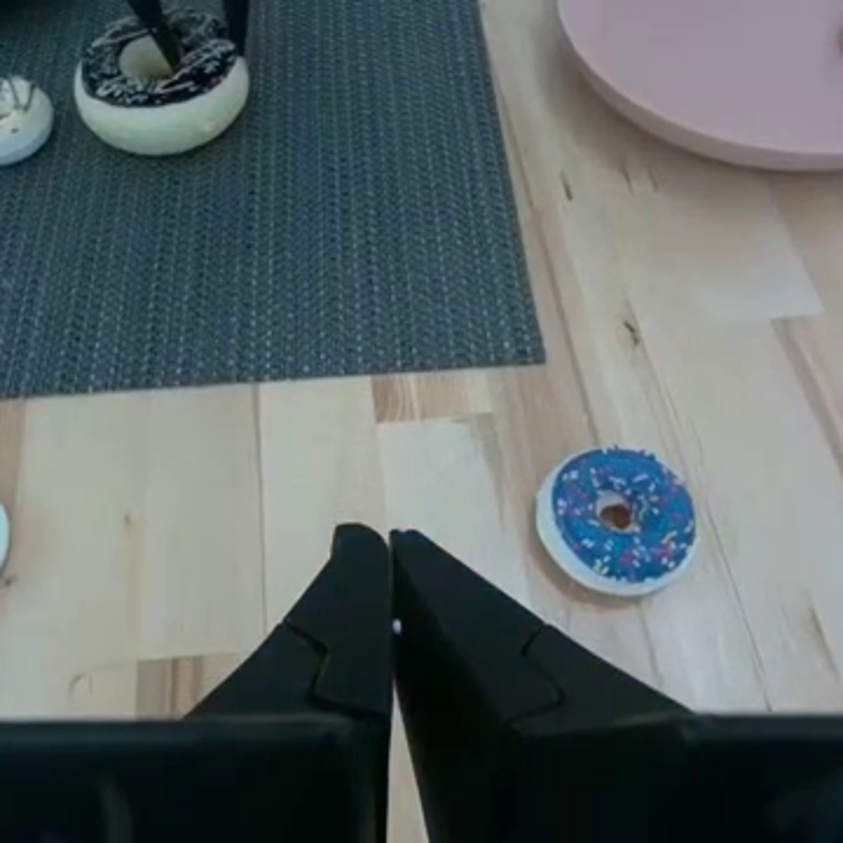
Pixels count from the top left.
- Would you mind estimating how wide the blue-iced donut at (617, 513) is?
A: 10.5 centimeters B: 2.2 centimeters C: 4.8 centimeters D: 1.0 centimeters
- C
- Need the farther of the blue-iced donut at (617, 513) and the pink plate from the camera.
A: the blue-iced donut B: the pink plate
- B
